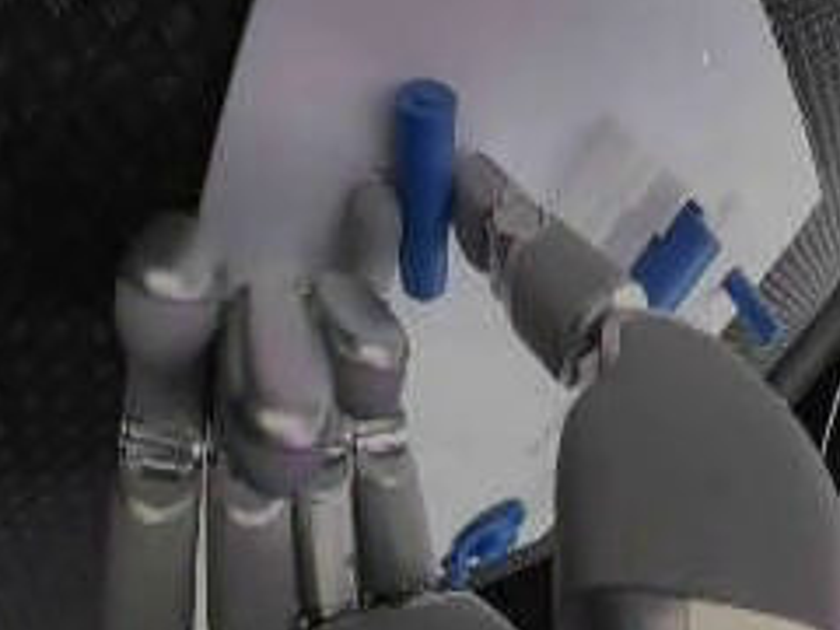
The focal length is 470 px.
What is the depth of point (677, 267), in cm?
16.4
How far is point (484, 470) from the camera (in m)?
0.277
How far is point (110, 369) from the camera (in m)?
0.119
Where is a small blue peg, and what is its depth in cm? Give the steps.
Pixel: (428, 183)
Edge pixels: (425, 78), (425, 302)
Apparent size = 302 - 78 = 224 px
Real size ≈ 5.5 cm
Depth = focal length × real size / apparent size = 470 × 5.5 / 224 = 11.5 cm
